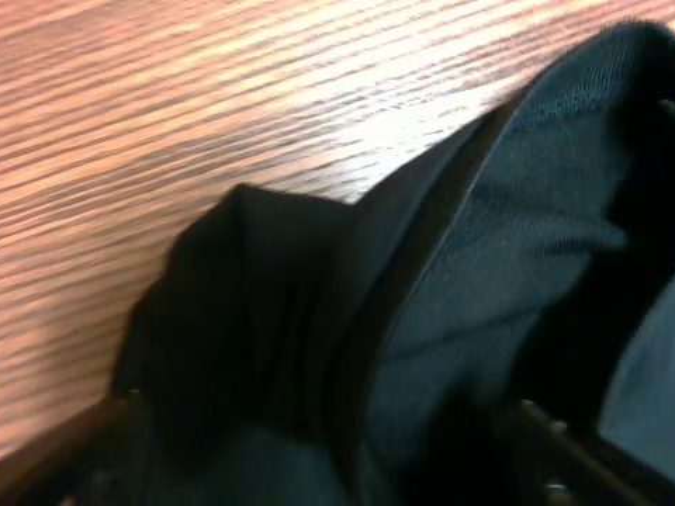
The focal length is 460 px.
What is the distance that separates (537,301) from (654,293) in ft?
0.101

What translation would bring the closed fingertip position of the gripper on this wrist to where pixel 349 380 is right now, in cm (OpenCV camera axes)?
(0.5, -0.1, 2.2)

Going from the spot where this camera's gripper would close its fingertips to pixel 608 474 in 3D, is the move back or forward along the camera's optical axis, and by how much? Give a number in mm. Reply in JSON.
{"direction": "back", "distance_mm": 30}

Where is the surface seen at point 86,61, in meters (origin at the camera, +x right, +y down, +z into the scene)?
(-0.068, -0.052, 0.122)

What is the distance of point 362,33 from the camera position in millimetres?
124

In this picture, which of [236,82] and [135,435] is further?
[236,82]

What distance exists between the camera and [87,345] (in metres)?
0.122

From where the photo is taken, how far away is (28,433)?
12.1cm

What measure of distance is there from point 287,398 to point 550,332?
74 mm

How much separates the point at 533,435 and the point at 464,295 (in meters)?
0.042

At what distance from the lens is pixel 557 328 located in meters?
0.126

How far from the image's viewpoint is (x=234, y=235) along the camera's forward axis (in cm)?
12.0

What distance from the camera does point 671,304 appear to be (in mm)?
122

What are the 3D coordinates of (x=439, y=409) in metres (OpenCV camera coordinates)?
(0.027, 0.042, 0.123)

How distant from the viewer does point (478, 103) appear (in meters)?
0.125

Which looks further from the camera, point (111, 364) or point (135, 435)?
point (111, 364)

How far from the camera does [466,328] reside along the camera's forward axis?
0.403ft

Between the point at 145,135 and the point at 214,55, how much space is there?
0.029 metres

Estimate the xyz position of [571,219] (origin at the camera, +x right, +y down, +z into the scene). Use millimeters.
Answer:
(63, -9, 124)

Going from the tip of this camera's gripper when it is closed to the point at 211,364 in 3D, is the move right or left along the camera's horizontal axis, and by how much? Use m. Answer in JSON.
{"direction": "left", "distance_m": 0.031}

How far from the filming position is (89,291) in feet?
0.400

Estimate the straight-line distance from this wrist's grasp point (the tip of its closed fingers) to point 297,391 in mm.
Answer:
27

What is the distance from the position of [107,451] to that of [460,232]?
0.092 meters

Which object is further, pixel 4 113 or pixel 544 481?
pixel 4 113

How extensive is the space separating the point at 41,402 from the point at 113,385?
0.79 inches
